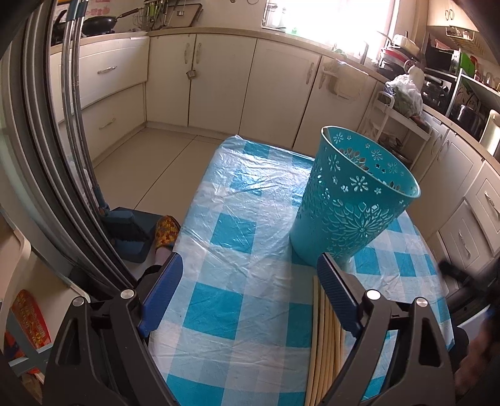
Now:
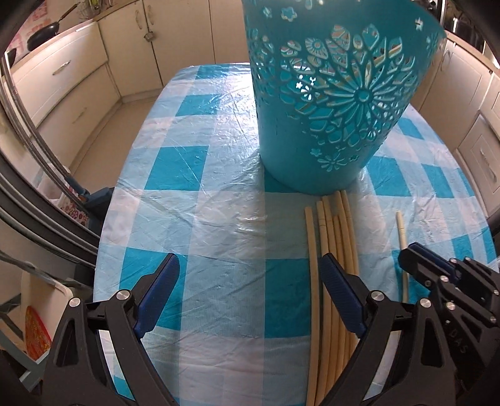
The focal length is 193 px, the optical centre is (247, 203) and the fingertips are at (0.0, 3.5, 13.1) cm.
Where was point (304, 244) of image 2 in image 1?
[311, 297]
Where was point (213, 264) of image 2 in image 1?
[259, 301]
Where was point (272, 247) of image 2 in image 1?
[293, 296]
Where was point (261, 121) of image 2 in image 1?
[301, 222]
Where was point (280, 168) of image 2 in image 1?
[304, 250]
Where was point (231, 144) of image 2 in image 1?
[271, 225]
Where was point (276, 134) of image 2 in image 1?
[310, 234]
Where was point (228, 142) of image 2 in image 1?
[269, 223]
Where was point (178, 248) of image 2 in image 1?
[237, 289]
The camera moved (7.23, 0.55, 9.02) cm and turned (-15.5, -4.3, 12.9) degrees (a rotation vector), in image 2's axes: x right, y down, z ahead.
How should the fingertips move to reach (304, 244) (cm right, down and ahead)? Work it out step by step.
Match in image 1: (311, 297)
Lens distortion: too large to triangulate
Depth by eye: about 13.7 cm
Right of the camera: about 4.2 cm
Down from the camera: about 3.1 cm
From the fingertips = (right, down, depth) - fingertips = (4.2, 3.1, 13.7) - (0.0, 3.5, 13.1) = (4.2, -0.4, 0.6) cm
Would the fingertips close on that exact spot? maybe
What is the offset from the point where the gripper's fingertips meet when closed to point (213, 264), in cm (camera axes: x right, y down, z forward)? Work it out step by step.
Match in image 1: (259, 301)
Lens distortion: too large to triangulate
Depth by eye: about 13.0 cm
Right of the camera: about -2.5 cm
Down from the camera: about 4.3 cm
From the fingertips = (right, down, depth) - fingertips = (-2.5, 4.3, 13.0) - (0.0, 3.5, 13.1) = (-2.5, 0.8, -0.1) cm
Would the fingertips close on that exact spot? maybe
